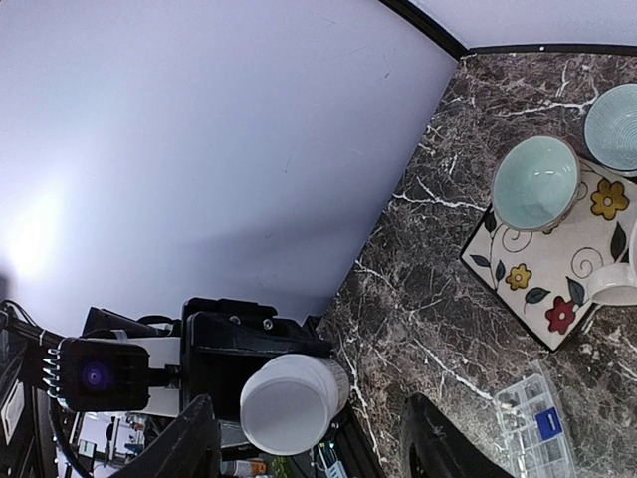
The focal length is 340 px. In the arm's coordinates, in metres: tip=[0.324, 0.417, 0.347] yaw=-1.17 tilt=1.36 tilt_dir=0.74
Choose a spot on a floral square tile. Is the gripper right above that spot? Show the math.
Floral square tile: pixel (538, 271)
Spot straight below the gripper: (311, 413)
Error right in the image ~ -0.004 m
Error up in the image ~ 0.175 m
Image right, in the arm's axes = (cos(yaw), sin(yaw)) = (cos(-1.17), sin(-1.17)) = (0.390, -0.921)
Image up, in the arm's axes = (-sin(yaw), cos(yaw)) = (0.921, 0.390)
Move = error right * image right + error up * image up = -0.004 * (0.390, -0.921) + 0.175 * (0.921, 0.390) = (0.160, 0.072) m
New position = tip + move = (0.324, 0.417) + (0.160, 0.072) = (0.484, 0.489) m
Distance to move = sqrt(0.160**2 + 0.072**2) = 0.175 m
Lined up (within 0.02 m)? 0.175 >= 0.02, so no
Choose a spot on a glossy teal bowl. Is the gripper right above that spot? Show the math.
Glossy teal bowl: pixel (535, 179)
Spot straight below the gripper: (311, 413)
Error right in the image ~ 0.056 m
Error up in the image ~ 0.262 m
Image right, in the arm's axes = (cos(yaw), sin(yaw)) = (cos(-1.17), sin(-1.17)) = (0.390, -0.921)
Image up, in the arm's axes = (-sin(yaw), cos(yaw)) = (0.921, 0.390)
Move = error right * image right + error up * image up = 0.056 * (0.390, -0.921) + 0.262 * (0.921, 0.390) = (0.263, 0.051) m
New position = tip + move = (0.324, 0.417) + (0.263, 0.051) = (0.587, 0.468) m
Distance to move = sqrt(0.263**2 + 0.051**2) = 0.268 m
Lined up (within 0.02 m)? 0.268 >= 0.02, so no
